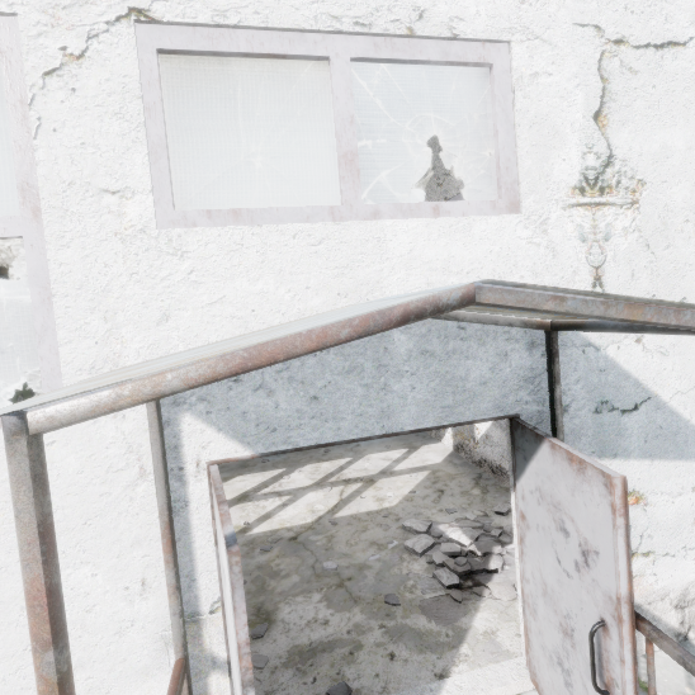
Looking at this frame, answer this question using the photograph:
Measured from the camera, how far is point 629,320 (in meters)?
1.59

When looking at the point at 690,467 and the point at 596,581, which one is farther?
the point at 690,467

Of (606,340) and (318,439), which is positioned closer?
(318,439)

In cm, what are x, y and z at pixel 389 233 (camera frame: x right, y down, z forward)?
(31, -84, 295)

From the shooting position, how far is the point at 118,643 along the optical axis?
108 inches

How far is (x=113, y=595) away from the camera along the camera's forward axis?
107 inches

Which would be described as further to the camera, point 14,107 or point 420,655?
point 420,655

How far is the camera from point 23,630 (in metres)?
2.62

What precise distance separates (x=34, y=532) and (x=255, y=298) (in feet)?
6.02

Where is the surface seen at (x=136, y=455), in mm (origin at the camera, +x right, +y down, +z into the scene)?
(-1388, 706, 2687)

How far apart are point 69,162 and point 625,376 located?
4447mm

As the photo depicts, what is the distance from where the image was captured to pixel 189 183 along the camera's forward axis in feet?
34.7

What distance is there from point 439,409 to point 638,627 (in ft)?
5.98

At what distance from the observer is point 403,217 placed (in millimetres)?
3004

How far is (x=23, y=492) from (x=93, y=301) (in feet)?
5.60

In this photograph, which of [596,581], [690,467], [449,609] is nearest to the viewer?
[596,581]

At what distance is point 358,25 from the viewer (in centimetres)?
280

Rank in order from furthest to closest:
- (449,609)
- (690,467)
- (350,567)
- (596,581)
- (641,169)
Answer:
(350,567), (449,609), (690,467), (641,169), (596,581)

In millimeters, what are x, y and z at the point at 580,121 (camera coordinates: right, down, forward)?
(1884, -1839, 3230)

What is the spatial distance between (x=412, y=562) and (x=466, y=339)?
334 cm

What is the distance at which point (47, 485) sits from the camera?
124 cm

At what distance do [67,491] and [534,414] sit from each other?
339cm

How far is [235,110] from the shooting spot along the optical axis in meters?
7.12
